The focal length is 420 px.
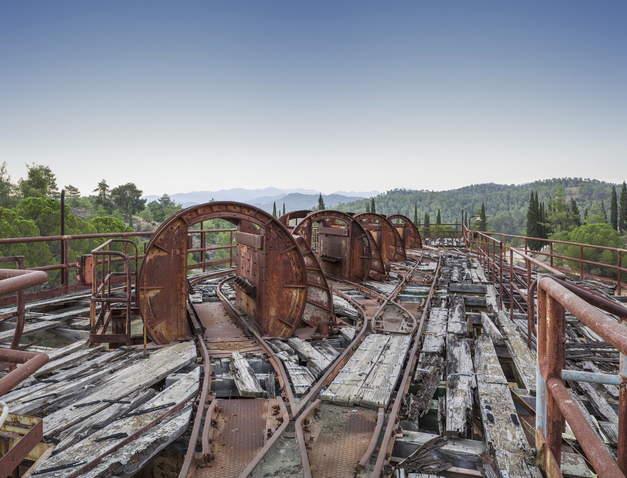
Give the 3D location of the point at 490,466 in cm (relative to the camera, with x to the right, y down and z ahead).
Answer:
(145, 186, 343)

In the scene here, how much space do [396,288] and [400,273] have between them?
359cm

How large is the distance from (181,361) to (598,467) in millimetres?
5002

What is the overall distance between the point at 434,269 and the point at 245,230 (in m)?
9.17

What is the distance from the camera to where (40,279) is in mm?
2068

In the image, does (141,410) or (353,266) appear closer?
(141,410)

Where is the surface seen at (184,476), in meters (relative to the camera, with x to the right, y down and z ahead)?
(-1.01, 1.86, 3.28)

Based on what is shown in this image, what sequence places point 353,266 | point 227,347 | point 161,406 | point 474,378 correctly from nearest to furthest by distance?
point 161,406 < point 474,378 < point 227,347 < point 353,266

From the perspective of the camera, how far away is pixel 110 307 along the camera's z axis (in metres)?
7.49

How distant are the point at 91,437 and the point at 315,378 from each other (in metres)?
2.59

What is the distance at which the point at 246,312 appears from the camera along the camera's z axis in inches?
343

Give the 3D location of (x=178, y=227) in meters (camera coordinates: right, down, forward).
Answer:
(-2.21, -0.19, 6.84)

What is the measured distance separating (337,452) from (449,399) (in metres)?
1.52

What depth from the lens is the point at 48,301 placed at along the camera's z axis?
9.08 m

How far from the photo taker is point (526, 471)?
3211 millimetres

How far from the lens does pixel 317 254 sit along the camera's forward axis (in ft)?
49.9

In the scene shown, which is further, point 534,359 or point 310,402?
point 534,359

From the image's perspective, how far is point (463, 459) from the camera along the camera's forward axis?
3649 mm

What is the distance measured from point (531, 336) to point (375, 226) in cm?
954

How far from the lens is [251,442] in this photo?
394cm

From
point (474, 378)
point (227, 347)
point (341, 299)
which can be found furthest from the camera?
point (341, 299)

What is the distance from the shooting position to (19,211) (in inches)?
1133

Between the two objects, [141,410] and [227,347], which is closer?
[141,410]
